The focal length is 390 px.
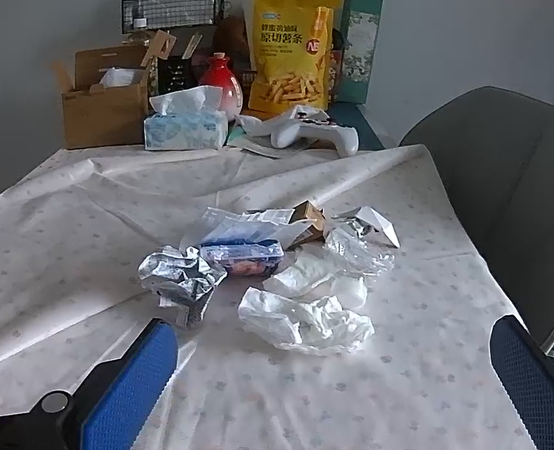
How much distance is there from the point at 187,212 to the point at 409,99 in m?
0.860

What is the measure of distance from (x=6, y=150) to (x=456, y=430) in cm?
153.3

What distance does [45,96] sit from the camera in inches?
42.49

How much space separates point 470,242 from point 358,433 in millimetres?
307

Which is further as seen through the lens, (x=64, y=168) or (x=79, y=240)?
(x=64, y=168)

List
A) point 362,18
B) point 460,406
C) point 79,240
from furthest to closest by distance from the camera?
1. point 362,18
2. point 79,240
3. point 460,406

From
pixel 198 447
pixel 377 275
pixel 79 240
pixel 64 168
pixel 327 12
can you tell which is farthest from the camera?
pixel 327 12

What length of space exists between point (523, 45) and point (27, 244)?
132.9 cm

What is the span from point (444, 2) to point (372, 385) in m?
1.085

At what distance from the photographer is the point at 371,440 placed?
0.750ft

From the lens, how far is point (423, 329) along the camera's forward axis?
31.8 cm

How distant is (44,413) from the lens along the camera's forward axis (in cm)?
6.6

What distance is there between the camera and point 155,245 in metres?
0.418

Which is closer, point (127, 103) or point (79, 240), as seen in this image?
point (79, 240)

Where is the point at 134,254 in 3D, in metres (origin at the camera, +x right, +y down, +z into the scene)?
(-0.155, 0.032, 0.402)

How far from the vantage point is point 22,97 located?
3.540 ft

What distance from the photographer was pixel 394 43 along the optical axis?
997mm

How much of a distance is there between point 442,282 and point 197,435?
0.911 feet

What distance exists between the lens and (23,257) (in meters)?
0.383

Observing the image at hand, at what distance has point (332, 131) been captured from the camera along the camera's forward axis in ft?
2.135

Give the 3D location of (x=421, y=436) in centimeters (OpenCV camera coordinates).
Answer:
(9.5, 14.8, 22.7)

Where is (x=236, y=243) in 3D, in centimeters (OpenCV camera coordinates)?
(-3.6, 1.6, 34.0)
